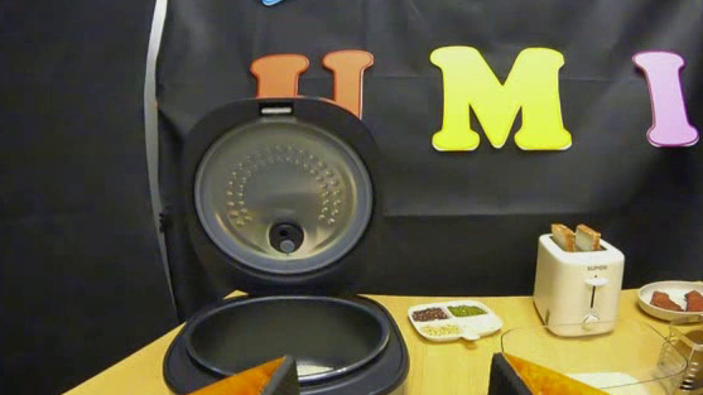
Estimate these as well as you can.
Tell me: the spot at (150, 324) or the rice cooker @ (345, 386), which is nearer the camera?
rice cooker @ (345, 386)
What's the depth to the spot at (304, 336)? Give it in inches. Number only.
16.2
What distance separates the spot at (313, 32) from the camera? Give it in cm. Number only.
91.2
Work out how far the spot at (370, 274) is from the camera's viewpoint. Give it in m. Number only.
0.916
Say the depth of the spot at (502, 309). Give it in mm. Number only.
703
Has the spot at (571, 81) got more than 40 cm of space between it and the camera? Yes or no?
yes
